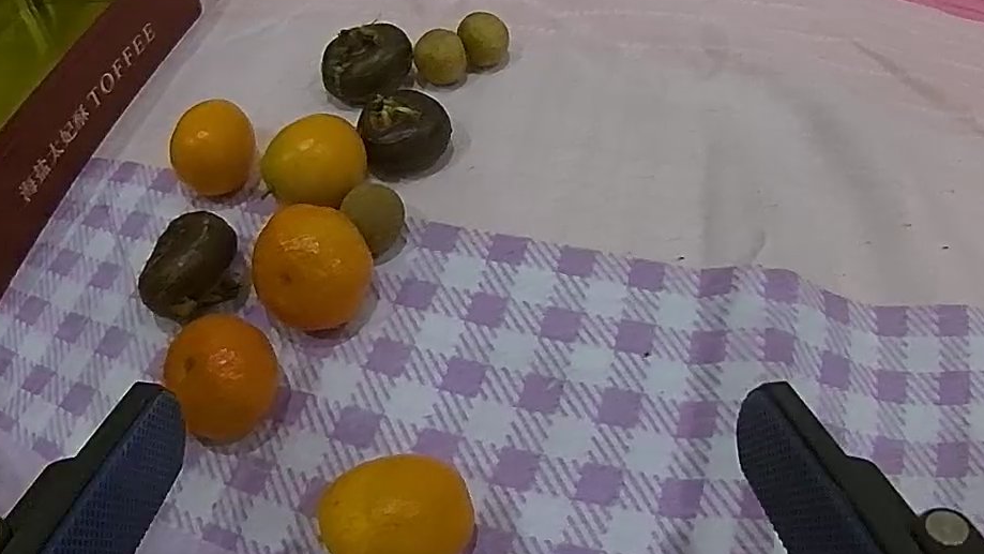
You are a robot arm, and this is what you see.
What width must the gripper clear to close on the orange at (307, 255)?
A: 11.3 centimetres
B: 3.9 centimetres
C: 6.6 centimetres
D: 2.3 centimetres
B: 3.9 centimetres

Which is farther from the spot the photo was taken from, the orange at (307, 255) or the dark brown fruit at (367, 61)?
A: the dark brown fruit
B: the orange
A: the dark brown fruit

